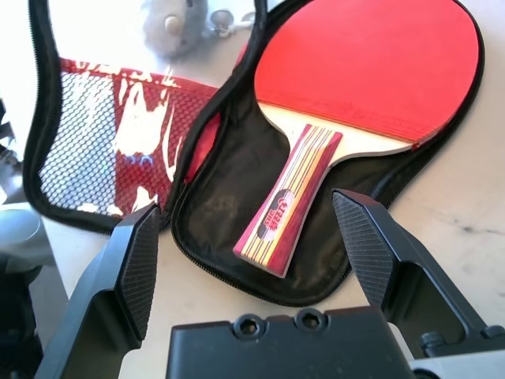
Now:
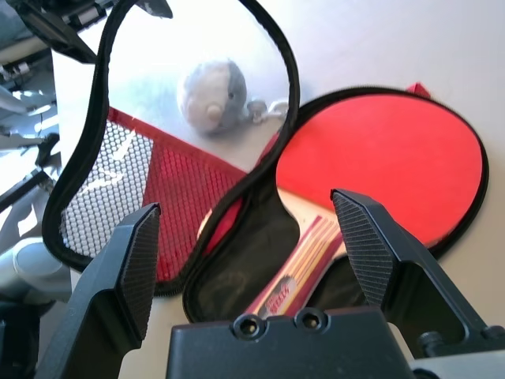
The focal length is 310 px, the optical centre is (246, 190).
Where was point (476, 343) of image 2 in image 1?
on the gripper
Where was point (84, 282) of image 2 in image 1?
on the gripper
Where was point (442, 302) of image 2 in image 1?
on the gripper
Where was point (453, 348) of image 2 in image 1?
on the gripper
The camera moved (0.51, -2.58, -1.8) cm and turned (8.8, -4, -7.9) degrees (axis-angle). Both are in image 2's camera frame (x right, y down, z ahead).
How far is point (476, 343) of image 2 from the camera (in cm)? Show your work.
Same point in image 1: it moves with the camera, so can't triangulate
Estimated depth ≈ 6.0 cm
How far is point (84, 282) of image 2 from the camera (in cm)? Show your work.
Same point in image 1: it moves with the camera, so can't triangulate
Estimated depth ≈ 8.0 cm
